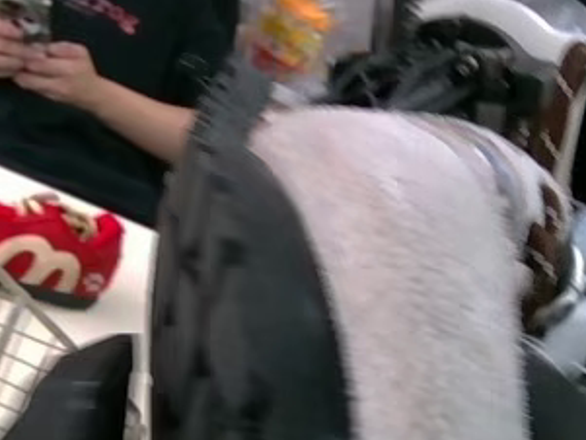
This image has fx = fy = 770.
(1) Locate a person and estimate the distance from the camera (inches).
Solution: 76,10, 43.2 inches
